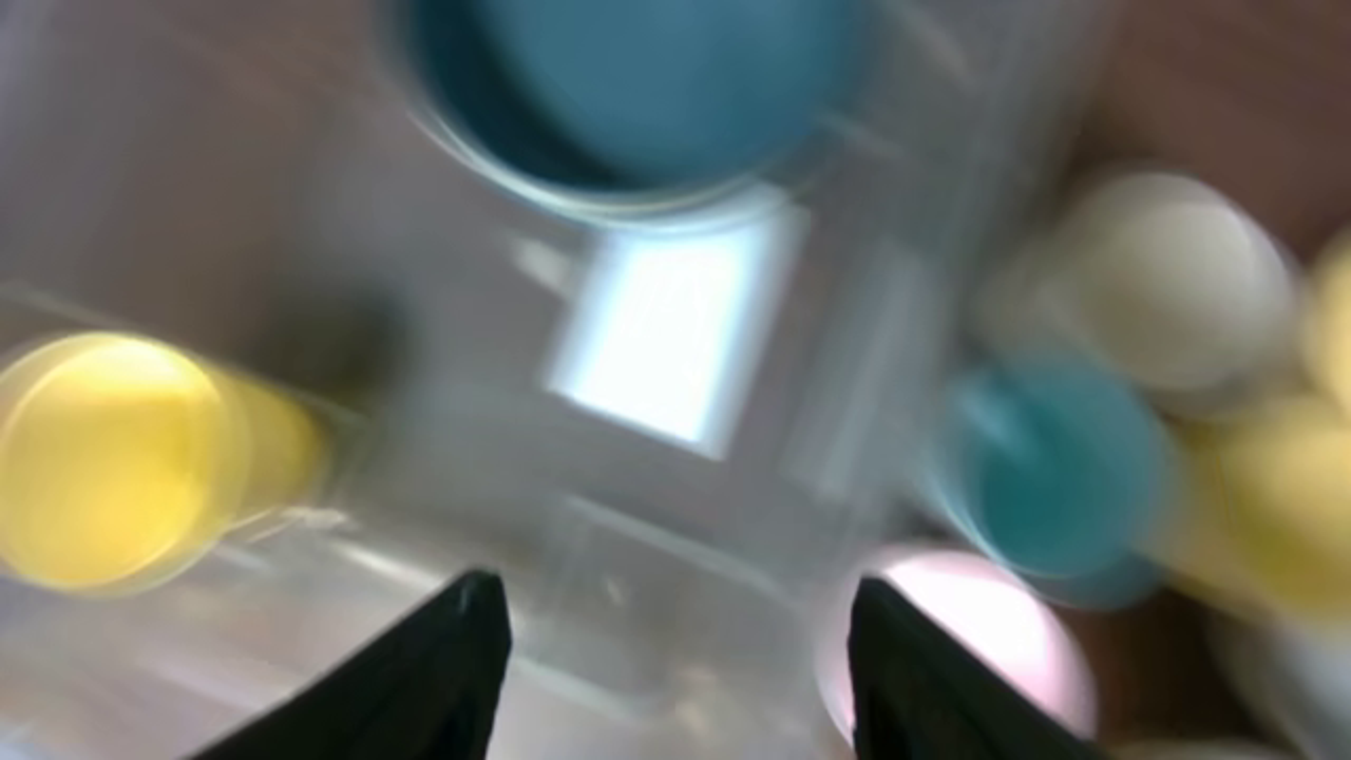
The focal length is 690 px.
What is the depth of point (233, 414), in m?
0.228
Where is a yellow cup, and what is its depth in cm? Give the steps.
Location: (157, 450)
Opposite edges: (161, 345), (161, 579)
Span in pixels = 579 - 345 = 234 px
Physical span: about 7.1 cm
Depth = focal length * physical span / span in pixels = 690 * 7.1 / 234 = 20.9 cm
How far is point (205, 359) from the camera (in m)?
0.302
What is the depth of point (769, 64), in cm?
27.8
